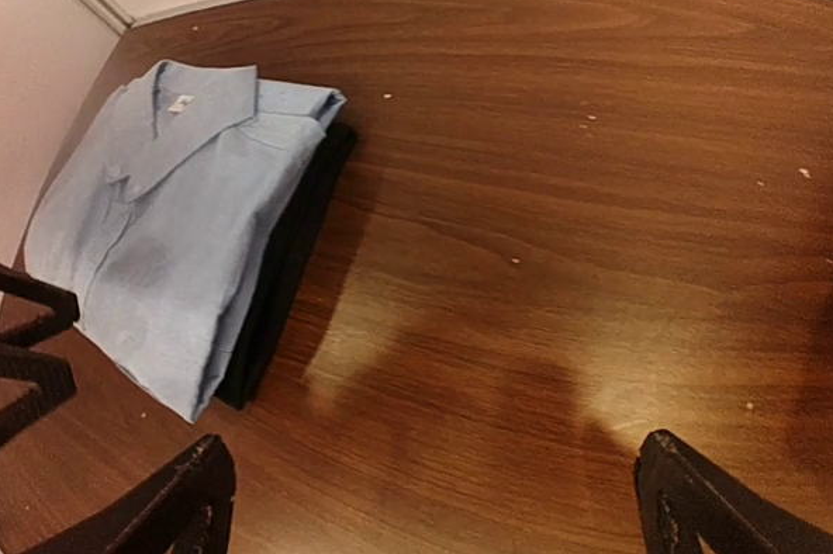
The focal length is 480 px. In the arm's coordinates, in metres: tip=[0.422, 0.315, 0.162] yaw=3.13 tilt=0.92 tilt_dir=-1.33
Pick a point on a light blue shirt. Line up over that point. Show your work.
Light blue shirt: pixel (162, 218)
Going straight down, the gripper lands at: (531, 446)
Gap right in the image ≈ -0.214 m
Gap up in the image ≈ 0.135 m
Image right, in the arm's axes = (cos(yaw), sin(yaw)) = (cos(3.13), sin(3.13)) = (-1.000, 0.012)
Image up, in the arm's axes = (-sin(yaw), cos(yaw)) = (-0.012, -1.000)
Move = gap right * image right + gap up * image up = -0.214 * (-1.000, 0.012) + 0.135 * (-0.012, -1.000) = (0.212, -0.138) m
Goal = tip + move = (0.422, 0.315) + (0.212, -0.138) = (0.634, 0.177) m
Distance to move = sqrt(0.212^2 + (-0.138)^2) = 0.253 m
Lined up before the move (within 0.02 m)? 0.253 >= 0.02, so no
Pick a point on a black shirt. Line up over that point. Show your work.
Black shirt: pixel (284, 262)
Going straight down, the gripper lands at: (531, 446)
Gap right in the image ≈ -0.142 m
Gap up in the image ≈ 0.113 m
Image right, in the arm's axes = (cos(yaw), sin(yaw)) = (cos(3.13), sin(3.13)) = (-1.000, 0.012)
Image up, in the arm's axes = (-sin(yaw), cos(yaw)) = (-0.012, -1.000)
Move = gap right * image right + gap up * image up = -0.142 * (-1.000, 0.012) + 0.113 * (-0.012, -1.000) = (0.141, -0.115) m
Goal = tip + move = (0.422, 0.315) + (0.141, -0.115) = (0.563, 0.200) m
Distance to move = sqrt(0.141^2 + (-0.115)^2) = 0.182 m
Lined up before the move (within 0.02 m)? 0.182 >= 0.02, so no
